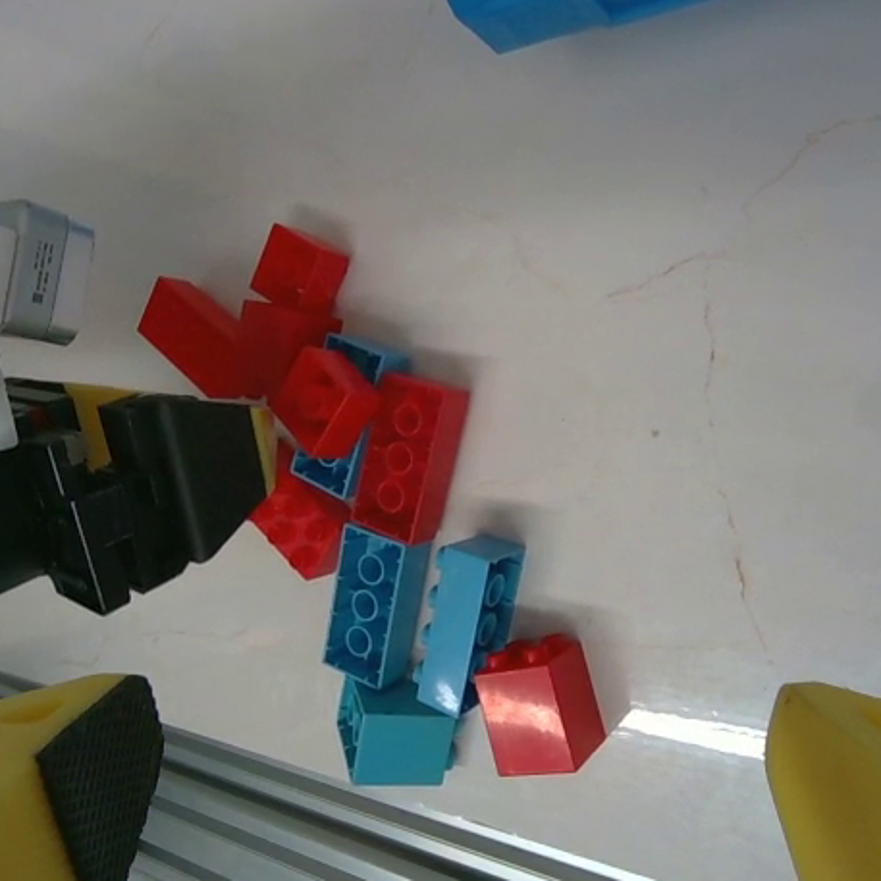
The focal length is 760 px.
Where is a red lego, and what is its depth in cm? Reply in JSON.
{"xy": [536, 693], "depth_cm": 26.7}
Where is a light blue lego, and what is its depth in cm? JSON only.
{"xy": [396, 741], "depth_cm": 30.2}
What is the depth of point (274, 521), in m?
0.341
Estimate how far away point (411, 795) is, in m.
0.336
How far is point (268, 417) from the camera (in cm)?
29.3
